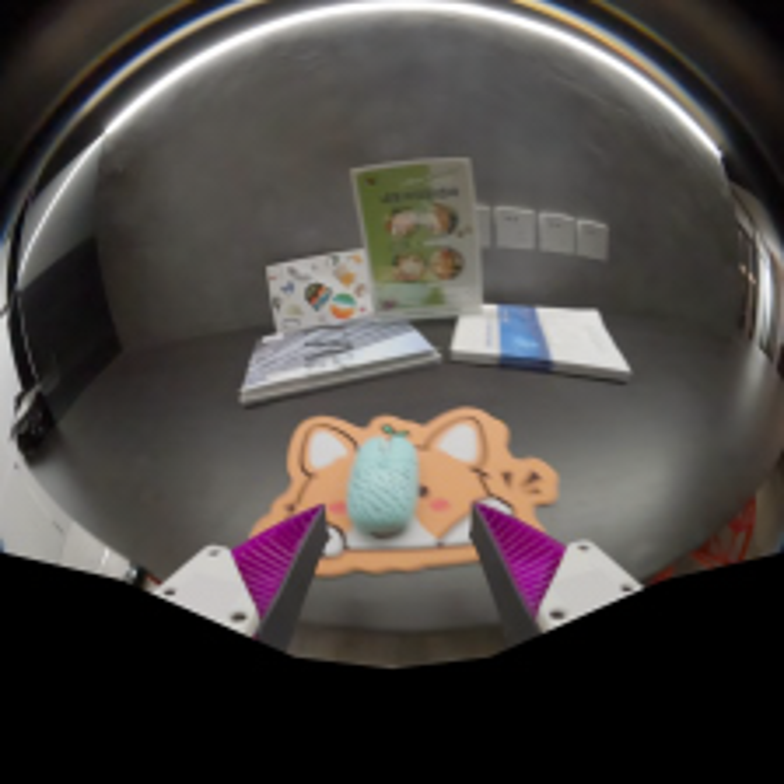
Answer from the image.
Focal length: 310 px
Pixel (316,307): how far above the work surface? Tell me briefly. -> Its height is 4.4 centimeters.
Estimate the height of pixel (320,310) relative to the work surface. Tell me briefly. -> It's 3.7 centimeters up.
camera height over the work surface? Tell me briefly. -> The camera is at 23.0 centimeters.
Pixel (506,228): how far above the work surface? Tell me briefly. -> It's 18.8 centimeters up.
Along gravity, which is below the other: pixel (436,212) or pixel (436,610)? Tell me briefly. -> Pixel (436,610) is lower.
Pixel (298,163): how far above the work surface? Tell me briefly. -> Its height is 36.2 centimeters.
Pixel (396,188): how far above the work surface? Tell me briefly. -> Its height is 26.8 centimeters.
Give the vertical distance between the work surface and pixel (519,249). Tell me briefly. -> It's 14.1 centimeters up.
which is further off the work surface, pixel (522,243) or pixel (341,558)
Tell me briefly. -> It's pixel (522,243).
